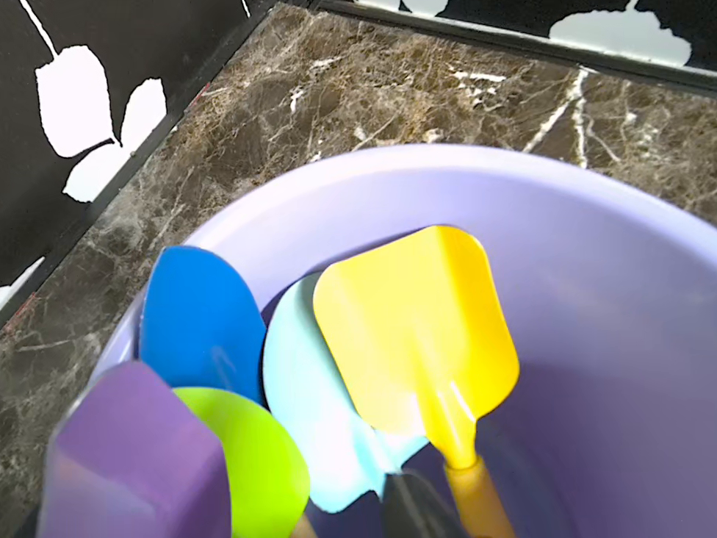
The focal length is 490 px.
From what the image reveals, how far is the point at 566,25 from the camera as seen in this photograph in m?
0.505

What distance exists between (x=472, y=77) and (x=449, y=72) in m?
0.020

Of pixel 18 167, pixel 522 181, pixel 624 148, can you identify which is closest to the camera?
pixel 522 181

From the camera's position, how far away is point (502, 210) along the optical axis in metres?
0.185

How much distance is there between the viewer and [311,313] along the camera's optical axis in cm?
20.5

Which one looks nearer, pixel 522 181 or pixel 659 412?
pixel 522 181

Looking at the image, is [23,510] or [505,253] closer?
[505,253]

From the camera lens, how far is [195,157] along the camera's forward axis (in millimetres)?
419

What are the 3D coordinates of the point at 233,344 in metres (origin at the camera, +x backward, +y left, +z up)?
(-0.179, 0.047, -0.026)

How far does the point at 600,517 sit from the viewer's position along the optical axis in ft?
0.835

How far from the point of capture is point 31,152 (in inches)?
13.66

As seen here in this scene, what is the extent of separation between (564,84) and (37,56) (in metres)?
0.415

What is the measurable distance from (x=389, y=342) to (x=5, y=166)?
328 mm

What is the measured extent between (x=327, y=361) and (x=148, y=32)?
1.184 ft

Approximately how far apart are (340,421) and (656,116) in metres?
0.339

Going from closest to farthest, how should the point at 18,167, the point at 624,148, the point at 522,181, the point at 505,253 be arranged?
the point at 522,181 < the point at 505,253 < the point at 18,167 < the point at 624,148

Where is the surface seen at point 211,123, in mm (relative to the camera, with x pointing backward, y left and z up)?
(-437, 137, 127)

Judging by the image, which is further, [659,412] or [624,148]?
[624,148]

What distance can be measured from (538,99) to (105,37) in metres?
0.358

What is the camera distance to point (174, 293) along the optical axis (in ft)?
0.501

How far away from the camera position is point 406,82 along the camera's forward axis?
0.444m

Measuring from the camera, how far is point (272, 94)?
0.449 meters

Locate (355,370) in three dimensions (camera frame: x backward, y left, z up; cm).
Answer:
(-20.5, 0.3, -3.7)
